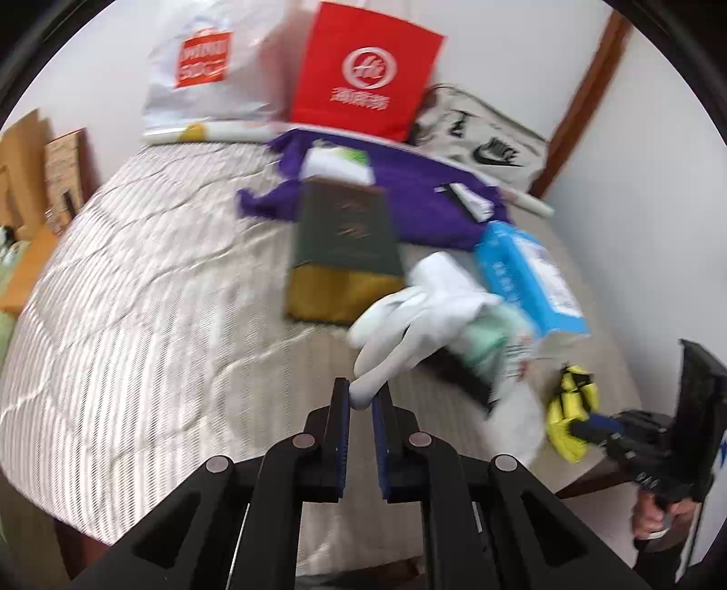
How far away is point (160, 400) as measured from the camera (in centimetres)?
14.3

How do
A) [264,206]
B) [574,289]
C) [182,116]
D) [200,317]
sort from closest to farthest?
[200,317]
[264,206]
[182,116]
[574,289]

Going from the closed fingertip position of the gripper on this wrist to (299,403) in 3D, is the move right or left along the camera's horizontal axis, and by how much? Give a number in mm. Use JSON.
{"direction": "left", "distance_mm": 39}

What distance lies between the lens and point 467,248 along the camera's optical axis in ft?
1.086

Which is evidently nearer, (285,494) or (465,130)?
(285,494)

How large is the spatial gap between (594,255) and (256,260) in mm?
792

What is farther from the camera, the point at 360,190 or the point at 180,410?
the point at 360,190

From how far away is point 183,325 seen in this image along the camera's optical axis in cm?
17.8

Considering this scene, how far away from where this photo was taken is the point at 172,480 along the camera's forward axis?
0.388ft

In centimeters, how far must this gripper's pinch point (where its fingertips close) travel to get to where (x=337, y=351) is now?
7.6

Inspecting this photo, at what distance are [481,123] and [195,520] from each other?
65.2 cm

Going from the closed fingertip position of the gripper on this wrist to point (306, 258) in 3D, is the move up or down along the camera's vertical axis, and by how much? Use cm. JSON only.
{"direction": "up", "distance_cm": 6.9}

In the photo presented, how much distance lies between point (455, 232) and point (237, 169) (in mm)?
294

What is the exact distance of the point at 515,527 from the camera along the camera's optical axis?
0.040 meters

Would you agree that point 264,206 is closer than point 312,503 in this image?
No

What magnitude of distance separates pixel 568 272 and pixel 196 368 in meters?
0.615

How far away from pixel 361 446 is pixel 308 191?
19.7 centimetres

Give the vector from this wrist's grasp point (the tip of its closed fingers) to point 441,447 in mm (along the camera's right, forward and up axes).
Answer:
(24, -58, -3)

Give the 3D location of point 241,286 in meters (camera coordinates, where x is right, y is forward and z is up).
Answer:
(-0.097, 0.213, 0.024)

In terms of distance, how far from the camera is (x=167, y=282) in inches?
7.61

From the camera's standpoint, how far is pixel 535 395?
23.5 centimetres

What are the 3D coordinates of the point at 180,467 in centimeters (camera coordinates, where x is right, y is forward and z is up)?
(-10.9, 12.5, -9.3)

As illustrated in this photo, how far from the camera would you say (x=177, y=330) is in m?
0.174

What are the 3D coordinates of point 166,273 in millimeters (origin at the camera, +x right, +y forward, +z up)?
(-167, 198, 36)

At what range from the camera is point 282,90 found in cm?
36.1

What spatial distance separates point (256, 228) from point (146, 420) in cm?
20.2

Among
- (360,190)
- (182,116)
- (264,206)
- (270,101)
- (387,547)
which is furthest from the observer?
(270,101)
